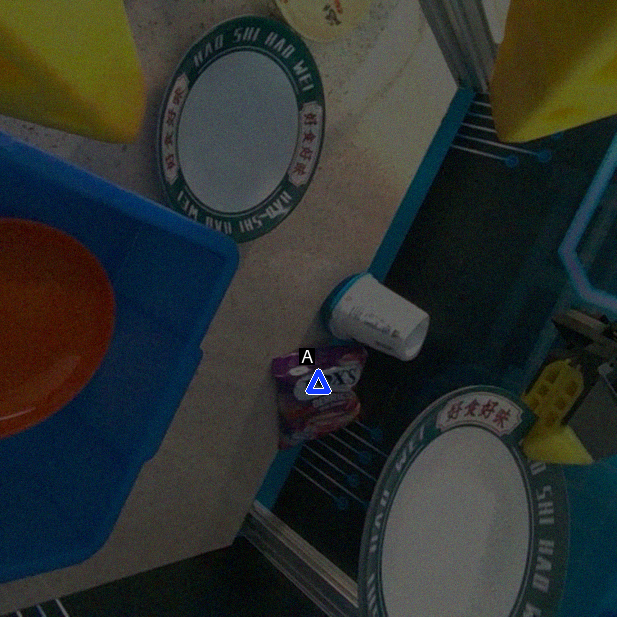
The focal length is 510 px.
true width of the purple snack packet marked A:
10.0 cm
